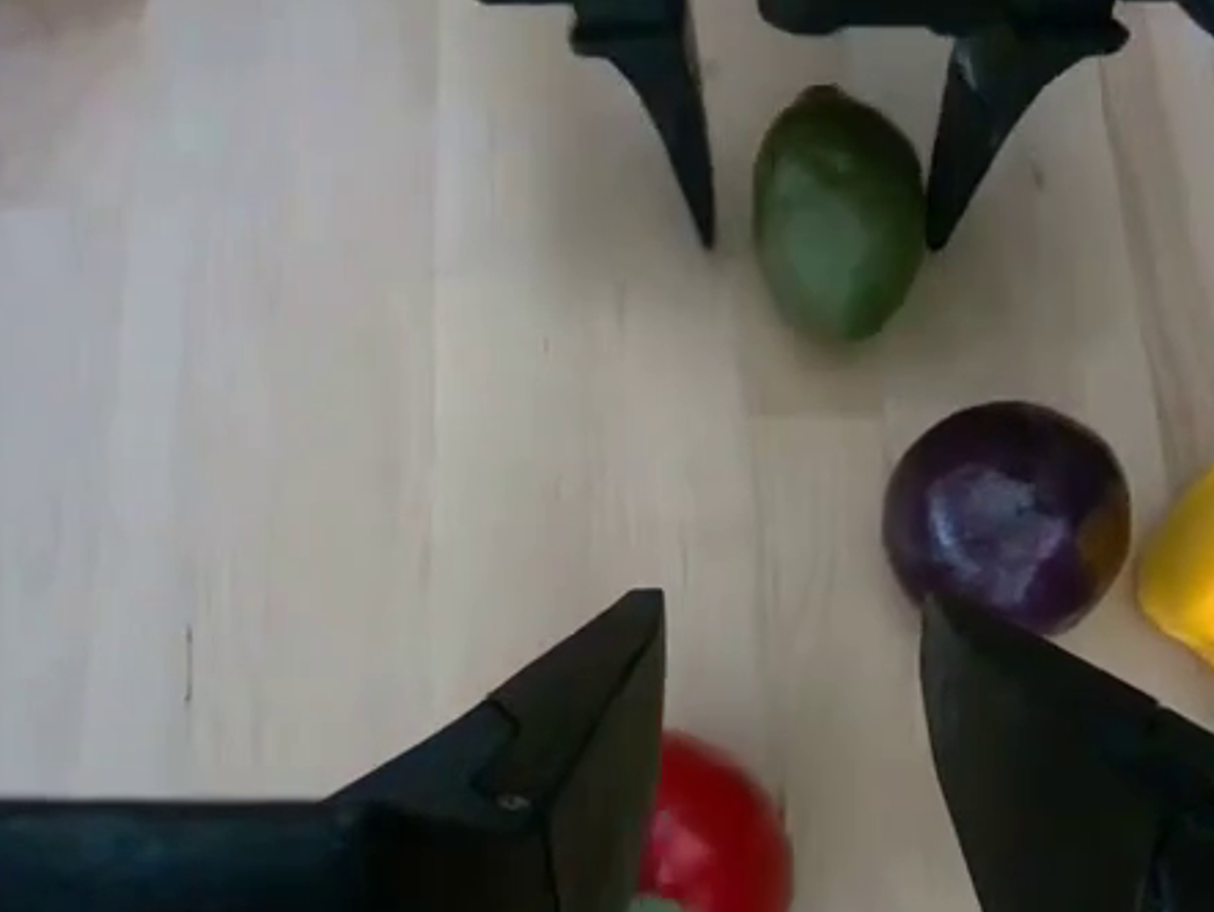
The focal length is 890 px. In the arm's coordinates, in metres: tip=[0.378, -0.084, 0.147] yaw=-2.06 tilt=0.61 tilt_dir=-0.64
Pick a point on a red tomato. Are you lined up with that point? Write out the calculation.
Red tomato: pixel (701, 852)
Where the gripper would land if lowered vertically: (697, 677)
Error right in the picture ≈ -0.004 m
Error up in the picture ≈ -0.039 m
Picture right, in the arm's axes = (cos(yaw), sin(yaw)) = (cos(-2.06), sin(-2.06)) = (-0.470, -0.883)
Picture up, in the arm's axes = (-sin(yaw), cos(yaw)) = (0.883, -0.470)
Move = error right * picture right + error up * picture up = -0.004 * (-0.470, -0.883) + (-0.039) * (0.883, -0.470) = (-0.033, 0.022) m
New position = tip + move = (0.378, -0.084) + (-0.033, 0.022) = (0.345, -0.062) m
Distance to move = sqrt((-0.033)^2 + 0.022^2) = 0.040 m
Lined up (within 0.02 m)? 0.040 >= 0.02, so no
